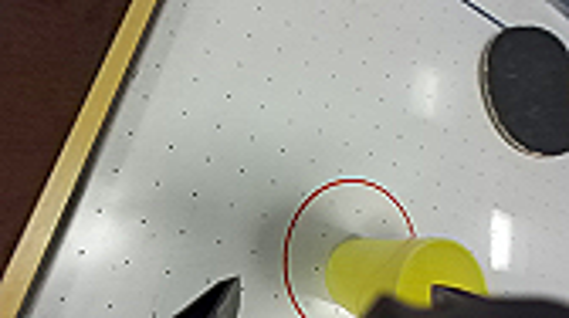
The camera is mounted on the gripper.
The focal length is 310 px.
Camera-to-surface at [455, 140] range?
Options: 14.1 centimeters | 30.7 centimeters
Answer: 30.7 centimeters
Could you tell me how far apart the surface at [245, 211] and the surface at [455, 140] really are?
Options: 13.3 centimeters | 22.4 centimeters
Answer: 22.4 centimeters
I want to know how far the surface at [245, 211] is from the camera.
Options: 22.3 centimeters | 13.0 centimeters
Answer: 22.3 centimeters
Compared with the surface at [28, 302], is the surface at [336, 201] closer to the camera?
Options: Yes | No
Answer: No
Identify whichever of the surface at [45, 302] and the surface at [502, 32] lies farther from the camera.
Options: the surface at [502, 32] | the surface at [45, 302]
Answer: the surface at [502, 32]
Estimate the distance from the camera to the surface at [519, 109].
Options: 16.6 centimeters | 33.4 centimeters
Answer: 33.4 centimeters
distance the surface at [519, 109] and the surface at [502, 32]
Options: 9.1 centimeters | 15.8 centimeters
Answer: 9.1 centimeters
